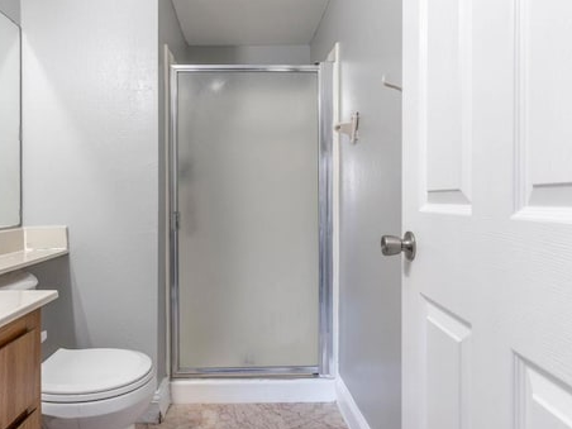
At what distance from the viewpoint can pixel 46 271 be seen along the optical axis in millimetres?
1806

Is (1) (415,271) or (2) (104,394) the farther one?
(2) (104,394)

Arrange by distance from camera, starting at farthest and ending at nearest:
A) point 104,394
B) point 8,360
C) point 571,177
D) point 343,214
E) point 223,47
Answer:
1. point 223,47
2. point 343,214
3. point 104,394
4. point 8,360
5. point 571,177

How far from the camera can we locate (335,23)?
2.15 meters

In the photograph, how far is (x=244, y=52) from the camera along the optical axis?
10.3ft

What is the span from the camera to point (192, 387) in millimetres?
2093

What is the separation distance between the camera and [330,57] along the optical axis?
7.27 ft

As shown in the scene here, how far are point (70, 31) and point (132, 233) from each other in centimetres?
104

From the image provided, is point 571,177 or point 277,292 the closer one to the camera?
point 571,177

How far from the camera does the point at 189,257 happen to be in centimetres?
214

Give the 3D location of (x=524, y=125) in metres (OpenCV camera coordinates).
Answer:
(0.30, -0.11, 0.53)

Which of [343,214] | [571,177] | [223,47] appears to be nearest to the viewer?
[571,177]

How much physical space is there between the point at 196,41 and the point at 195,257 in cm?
179

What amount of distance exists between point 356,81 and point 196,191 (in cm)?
100

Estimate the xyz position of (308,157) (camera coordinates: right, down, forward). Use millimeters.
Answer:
(118, -323, 2213)

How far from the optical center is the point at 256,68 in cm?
215

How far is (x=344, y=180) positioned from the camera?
6.63ft

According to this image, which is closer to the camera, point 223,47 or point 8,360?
point 8,360

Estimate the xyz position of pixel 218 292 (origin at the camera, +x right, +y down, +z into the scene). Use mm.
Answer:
(-384, 436, 2181)

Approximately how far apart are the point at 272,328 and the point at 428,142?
5.55ft

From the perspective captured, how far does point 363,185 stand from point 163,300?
1.16m

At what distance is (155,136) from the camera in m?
1.85

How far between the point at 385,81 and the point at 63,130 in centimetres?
153
